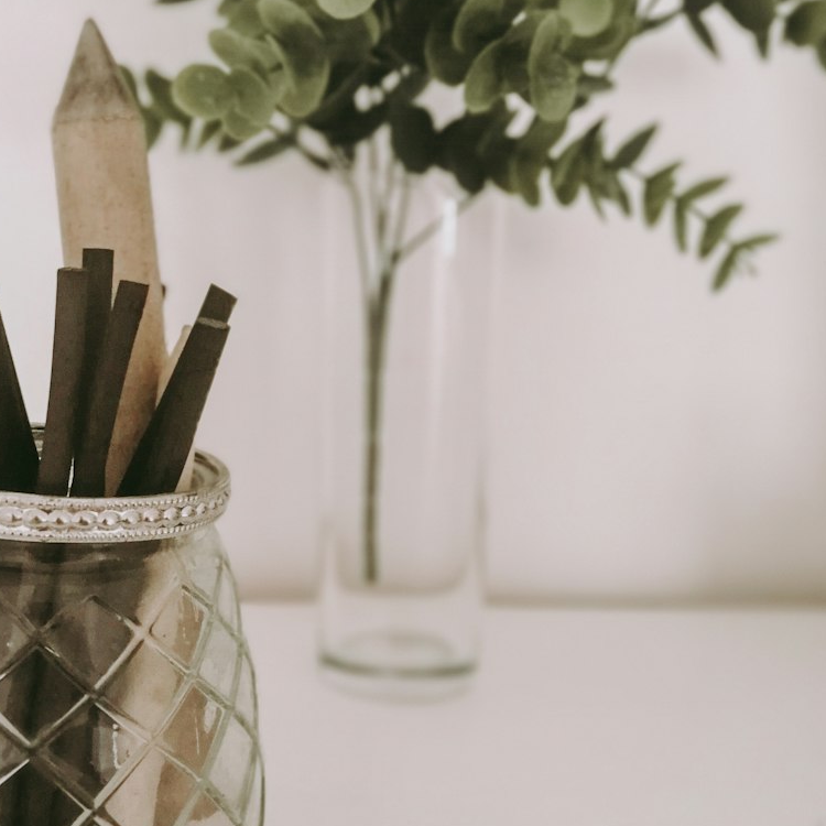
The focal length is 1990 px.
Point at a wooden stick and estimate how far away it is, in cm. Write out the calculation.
Pixel: (111, 214)
Endpoints: (85, 24), (125, 469)
Span in the image = sqrt((125 - 85)^2 + (469 - 24)^2) = 447 px
True span: about 9.5 cm
Distance from the camera = focal length * true span / span in the image = 1990 * 9.5 / 447 = 42.3 cm
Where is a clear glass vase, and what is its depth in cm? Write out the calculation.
Pixel: (403, 425)
Endpoints: (381, 134), (399, 694)
Span in the image = sqrt((399 - 381)^2 + (694 - 134)^2) = 560 px
True span: about 17.2 cm
Distance from the camera = focal length * true span / span in the image = 1990 * 17.2 / 560 = 61.1 cm
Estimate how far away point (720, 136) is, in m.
0.697
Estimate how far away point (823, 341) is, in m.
0.703
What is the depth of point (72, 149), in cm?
41.9
